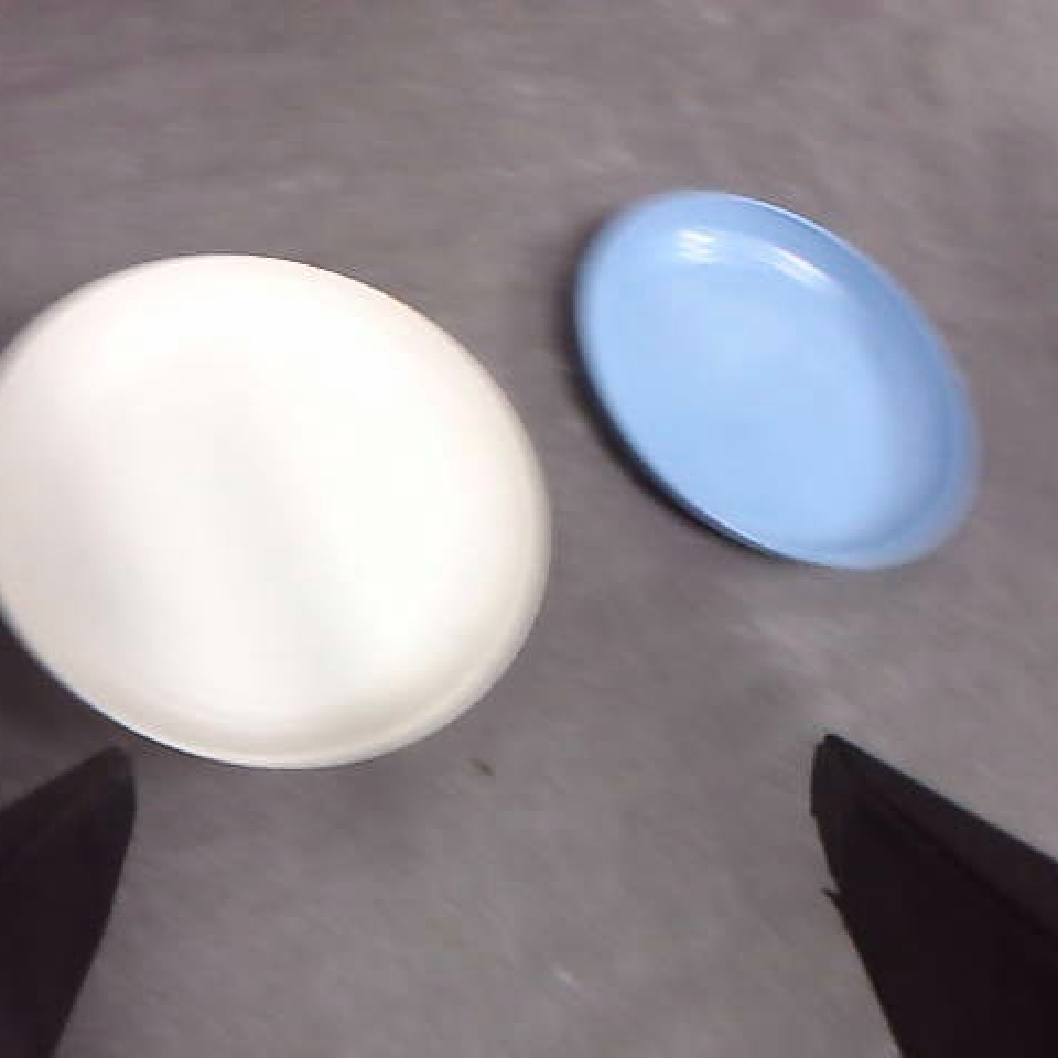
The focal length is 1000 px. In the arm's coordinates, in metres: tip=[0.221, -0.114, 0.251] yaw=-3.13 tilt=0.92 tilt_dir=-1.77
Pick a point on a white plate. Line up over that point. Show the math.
White plate: pixel (256, 508)
Going straight down, the gripper lands at: (286, 991)
Offset right in the image ~ -0.027 m
Offset up in the image ~ 0.165 m
Image right, in the arm's axes = (cos(yaw), sin(yaw)) = (cos(-3.13), sin(-3.13)) = (-1.000, -0.012)
Image up, in the arm's axes = (-sin(yaw), cos(yaw)) = (0.012, -1.000)
Move = offset right * image right + offset up * image up = -0.027 * (-1.000, -0.012) + 0.165 * (0.012, -1.000) = (0.029, -0.165) m
Target = tip + move = (0.221, -0.114) + (0.029, -0.165) = (0.250, -0.279) m
Length of the move = sqrt(0.029**2 + (-0.165)**2) = 0.168 m
Lined up before moving (within 0.02 m)? 0.168 >= 0.02, so no
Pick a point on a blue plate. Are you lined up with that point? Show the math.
Blue plate: pixel (765, 369)
Going straight down, the gripper lands at: (286, 991)
Offset right in the image ~ 0.208 m
Offset up in the image ~ 0.283 m
Image right, in the arm's axes = (cos(yaw), sin(yaw)) = (cos(-3.13), sin(-3.13)) = (-1.000, -0.012)
Image up, in the arm's axes = (-sin(yaw), cos(yaw)) = (0.012, -1.000)
Move = offset right * image right + offset up * image up = 0.208 * (-1.000, -0.012) + 0.283 * (0.012, -1.000) = (-0.205, -0.285) m
Target = tip + move = (0.221, -0.114) + (-0.205, -0.285) = (0.016, -0.399) m
Length of the move = sqrt((-0.205)**2 + (-0.285)**2) = 0.351 m
Lined up (within 0.02 m)? 0.351 >= 0.02, so no
